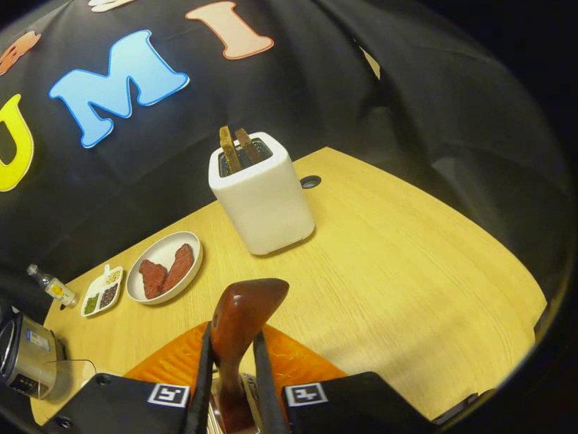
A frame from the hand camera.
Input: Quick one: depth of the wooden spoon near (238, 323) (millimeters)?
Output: 88mm
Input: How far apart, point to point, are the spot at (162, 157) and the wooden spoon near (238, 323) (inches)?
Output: 22.8in
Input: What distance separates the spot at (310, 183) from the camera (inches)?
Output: 20.1in
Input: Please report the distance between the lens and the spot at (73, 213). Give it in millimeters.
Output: 447mm
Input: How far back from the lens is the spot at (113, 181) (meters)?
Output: 0.479m
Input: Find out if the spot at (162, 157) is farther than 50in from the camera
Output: No
